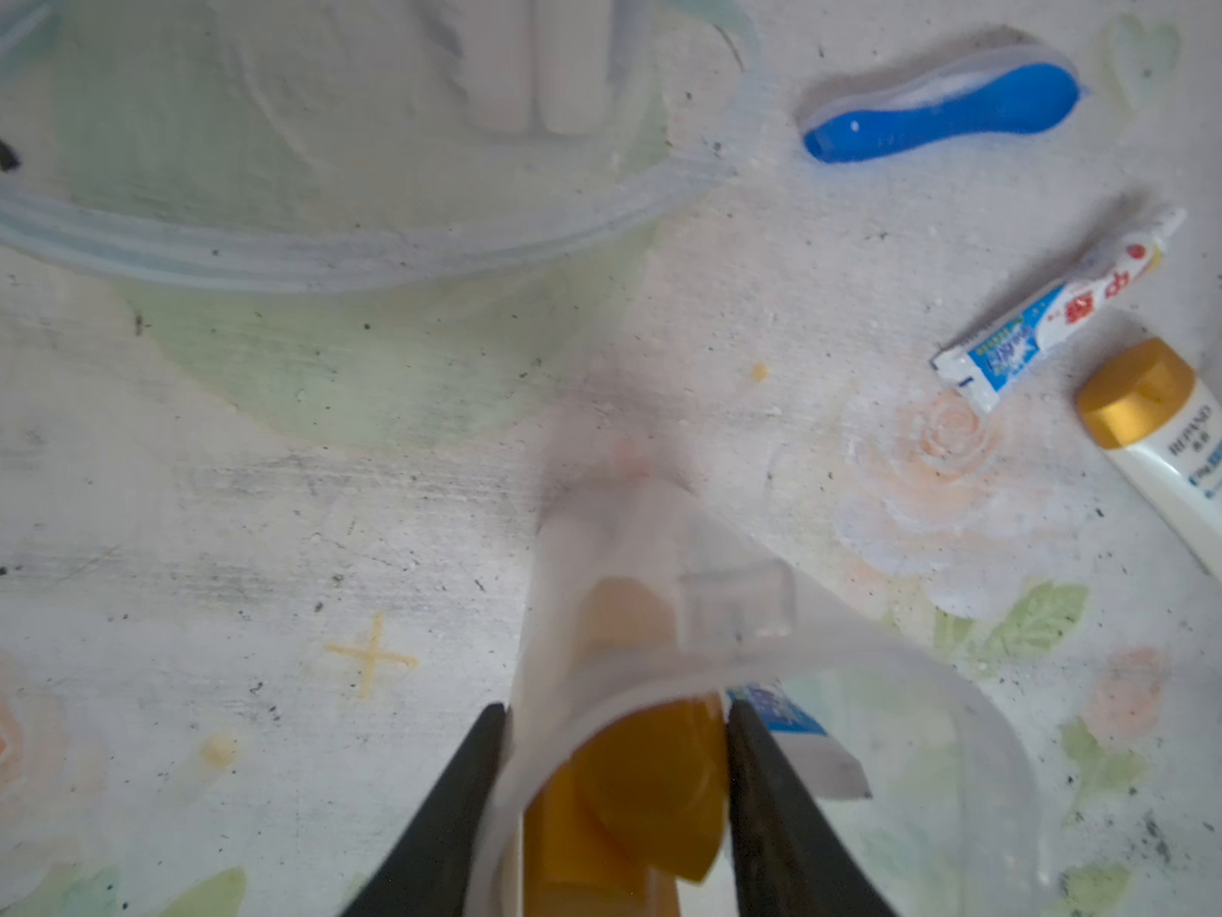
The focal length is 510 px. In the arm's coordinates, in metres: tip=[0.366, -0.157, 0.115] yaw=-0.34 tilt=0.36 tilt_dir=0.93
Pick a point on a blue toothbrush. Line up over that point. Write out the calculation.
Blue toothbrush: at (944, 112)
Going straight down, the gripper lands at: (623, 735)
Gap right in the picture: about 0.128 m
Gap up in the picture: about 0.150 m
Picture right, in the arm's axes = (cos(yaw), sin(yaw)) = (cos(-0.34), sin(-0.34)) = (0.943, -0.333)
Picture up, in the arm's axes = (-sin(yaw), cos(yaw)) = (0.333, 0.943)
Move = gap right * picture right + gap up * picture up = 0.128 * (0.943, -0.333) + 0.150 * (0.333, 0.943) = (0.171, 0.099) m
Goal = tip + move = (0.366, -0.157) + (0.171, 0.099) = (0.537, -0.058) m
Distance to move = sqrt(0.171^2 + 0.099^2) = 0.198 m
Lined up before moving (within 0.02 m)? 0.198 >= 0.02, so no
